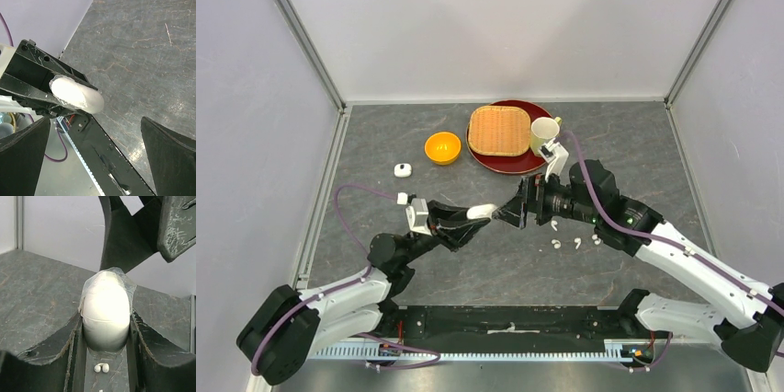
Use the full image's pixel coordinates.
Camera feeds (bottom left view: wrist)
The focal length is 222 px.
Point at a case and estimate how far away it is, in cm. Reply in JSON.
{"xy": [106, 309], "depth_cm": 10.6}
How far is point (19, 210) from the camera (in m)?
0.87
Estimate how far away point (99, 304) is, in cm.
10.8
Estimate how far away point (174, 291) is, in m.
0.81
